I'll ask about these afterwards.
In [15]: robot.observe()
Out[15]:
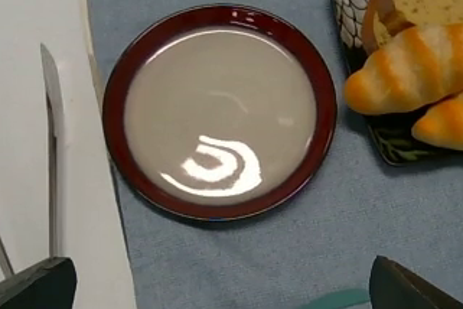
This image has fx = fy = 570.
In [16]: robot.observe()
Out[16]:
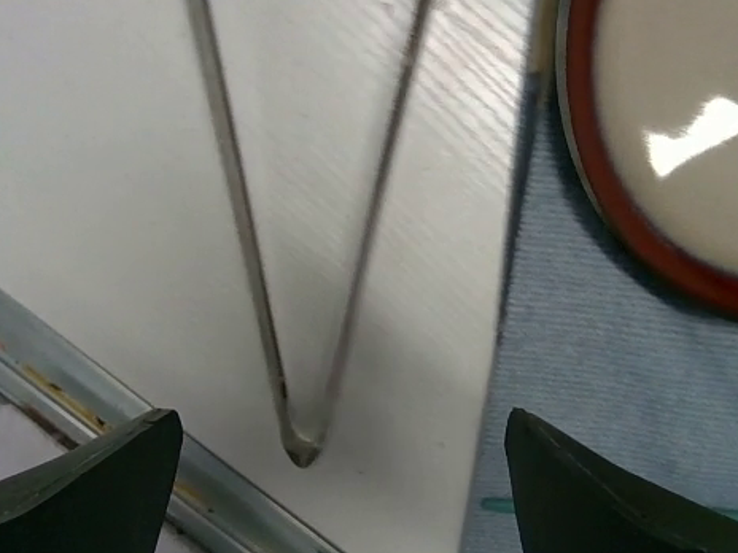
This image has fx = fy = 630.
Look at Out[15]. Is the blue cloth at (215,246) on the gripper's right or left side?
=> left
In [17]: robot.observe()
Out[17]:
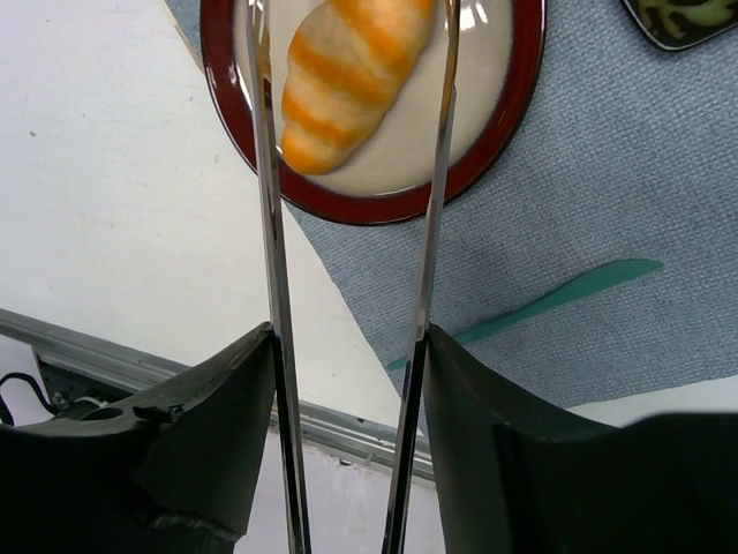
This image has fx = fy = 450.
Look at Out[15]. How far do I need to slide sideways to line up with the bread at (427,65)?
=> 14.5 centimetres to the right
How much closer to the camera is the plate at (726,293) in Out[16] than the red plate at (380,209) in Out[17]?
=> 5.2 centimetres
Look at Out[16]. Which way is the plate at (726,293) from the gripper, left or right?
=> right
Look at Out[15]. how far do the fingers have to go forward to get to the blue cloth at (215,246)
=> approximately 19.5 centimetres
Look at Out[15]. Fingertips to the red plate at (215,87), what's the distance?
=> approximately 38.1 centimetres
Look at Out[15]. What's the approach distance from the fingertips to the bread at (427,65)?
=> approximately 27.7 centimetres
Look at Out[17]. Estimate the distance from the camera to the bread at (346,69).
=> approximately 23.3 centimetres
